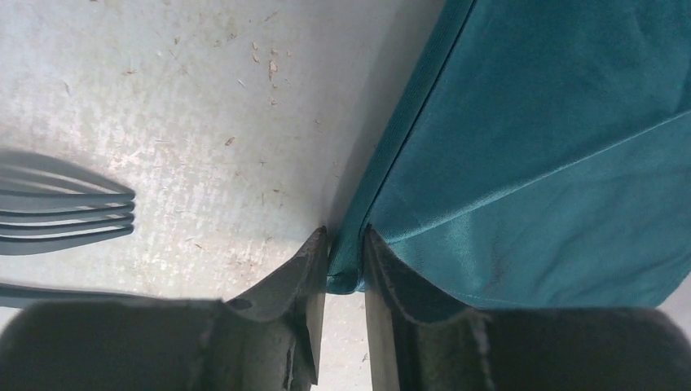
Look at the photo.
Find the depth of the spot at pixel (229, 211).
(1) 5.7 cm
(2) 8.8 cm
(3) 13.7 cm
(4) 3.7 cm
3
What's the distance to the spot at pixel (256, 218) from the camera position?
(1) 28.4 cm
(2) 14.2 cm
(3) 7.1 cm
2
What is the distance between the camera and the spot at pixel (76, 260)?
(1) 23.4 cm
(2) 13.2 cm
2
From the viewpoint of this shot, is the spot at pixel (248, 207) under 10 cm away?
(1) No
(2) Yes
1
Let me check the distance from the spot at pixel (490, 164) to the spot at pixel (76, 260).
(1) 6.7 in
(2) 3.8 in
1
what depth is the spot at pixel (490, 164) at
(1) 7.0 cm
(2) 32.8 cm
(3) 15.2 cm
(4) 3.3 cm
3
